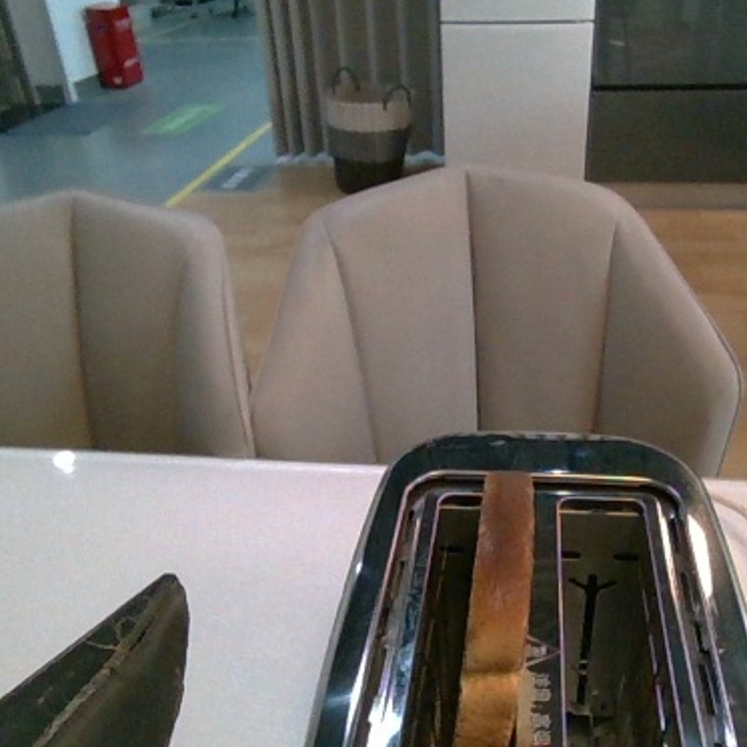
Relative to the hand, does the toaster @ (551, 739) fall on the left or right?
right
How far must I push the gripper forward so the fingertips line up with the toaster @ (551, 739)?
92mm
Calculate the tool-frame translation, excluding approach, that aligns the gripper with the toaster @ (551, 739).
right by 24mm / down by 140mm
